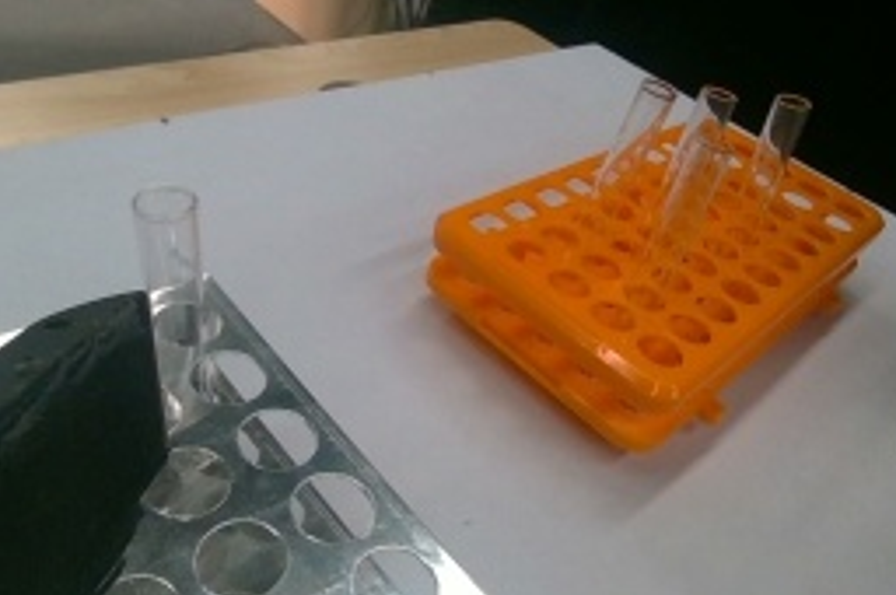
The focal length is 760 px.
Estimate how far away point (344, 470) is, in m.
0.180
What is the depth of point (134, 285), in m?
0.315
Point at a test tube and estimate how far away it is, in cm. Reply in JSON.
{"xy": [705, 152], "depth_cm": 27.3}
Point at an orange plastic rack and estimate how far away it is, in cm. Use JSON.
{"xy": [631, 337], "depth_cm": 28.2}
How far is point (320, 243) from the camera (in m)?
0.365
